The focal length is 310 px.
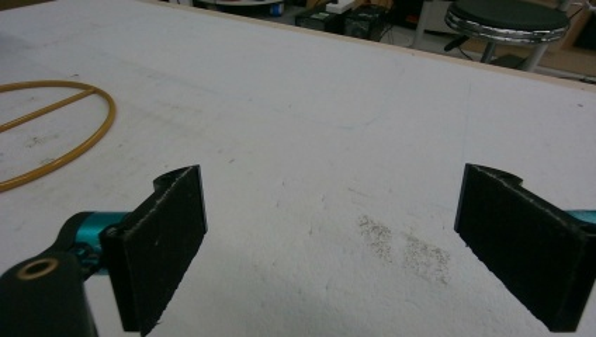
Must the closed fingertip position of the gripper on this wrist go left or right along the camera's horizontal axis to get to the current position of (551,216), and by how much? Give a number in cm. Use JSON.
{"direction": "right", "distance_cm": 4.5}

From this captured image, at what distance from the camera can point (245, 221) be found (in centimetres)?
17.5

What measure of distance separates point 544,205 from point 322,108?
217mm

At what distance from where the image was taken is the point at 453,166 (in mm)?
218

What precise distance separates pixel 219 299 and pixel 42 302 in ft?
0.325

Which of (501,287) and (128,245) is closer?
(128,245)

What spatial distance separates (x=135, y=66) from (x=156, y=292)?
0.327 meters

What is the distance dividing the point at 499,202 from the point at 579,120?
283mm

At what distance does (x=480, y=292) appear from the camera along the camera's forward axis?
0.480 ft

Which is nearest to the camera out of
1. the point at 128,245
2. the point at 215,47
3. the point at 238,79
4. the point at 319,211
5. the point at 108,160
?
the point at 128,245

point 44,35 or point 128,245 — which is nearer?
point 128,245

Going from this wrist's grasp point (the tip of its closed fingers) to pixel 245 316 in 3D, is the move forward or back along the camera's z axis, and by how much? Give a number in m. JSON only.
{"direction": "forward", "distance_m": 0.022}

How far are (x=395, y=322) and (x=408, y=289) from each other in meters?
0.018

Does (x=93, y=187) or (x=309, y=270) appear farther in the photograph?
(x=93, y=187)

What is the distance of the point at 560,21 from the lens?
79.5cm

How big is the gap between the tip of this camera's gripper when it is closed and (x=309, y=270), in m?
0.060

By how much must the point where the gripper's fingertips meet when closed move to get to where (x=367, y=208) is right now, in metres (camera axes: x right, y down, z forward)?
(0.034, 0.018, 0.073)

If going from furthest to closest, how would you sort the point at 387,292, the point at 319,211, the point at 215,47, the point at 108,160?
the point at 215,47 > the point at 108,160 > the point at 319,211 > the point at 387,292

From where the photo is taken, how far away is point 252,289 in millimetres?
144

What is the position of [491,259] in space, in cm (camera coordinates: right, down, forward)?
(5.3, 2.5, 8.2)

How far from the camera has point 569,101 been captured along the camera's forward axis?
0.298m

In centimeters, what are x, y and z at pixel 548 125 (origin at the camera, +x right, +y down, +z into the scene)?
(21.9, -3.7, 26.4)

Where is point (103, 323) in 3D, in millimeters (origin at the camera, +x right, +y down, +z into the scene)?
(-80, 64, 124)

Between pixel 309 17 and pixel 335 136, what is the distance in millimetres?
1420

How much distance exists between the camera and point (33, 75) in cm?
30.8

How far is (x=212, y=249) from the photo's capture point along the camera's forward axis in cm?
16.0

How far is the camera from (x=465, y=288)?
0.148 metres
